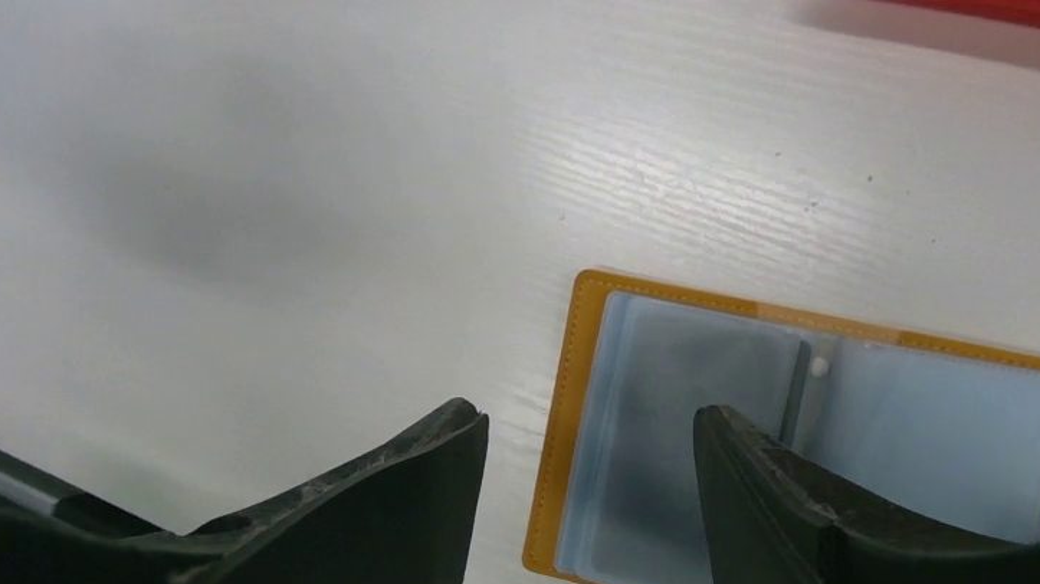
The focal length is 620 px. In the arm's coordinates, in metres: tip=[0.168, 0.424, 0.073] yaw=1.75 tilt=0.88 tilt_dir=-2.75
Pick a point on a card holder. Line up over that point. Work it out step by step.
Card holder: pixel (960, 425)
Going straight down, the gripper lands at: (632, 394)
Offset right in the image ≈ 0.097 m
Offset up in the image ≈ -0.006 m
Image right, in the arm's axes = (cos(yaw), sin(yaw)) = (cos(1.75), sin(1.75)) = (-0.178, 0.984)
Image up, in the arm's axes = (-sin(yaw), cos(yaw)) = (-0.984, -0.178)
Move = offset right × image right + offset up × image up = 0.097 × (-0.178, 0.984) + (-0.006) × (-0.984, -0.178) = (-0.011, 0.097) m
New position = tip + move = (0.168, 0.424) + (-0.011, 0.097) = (0.157, 0.521) m
Length of the move = √((-0.011)² + 0.097²) = 0.098 m
Lined up already (within 0.02 m)? 0.098 ≥ 0.02, so no
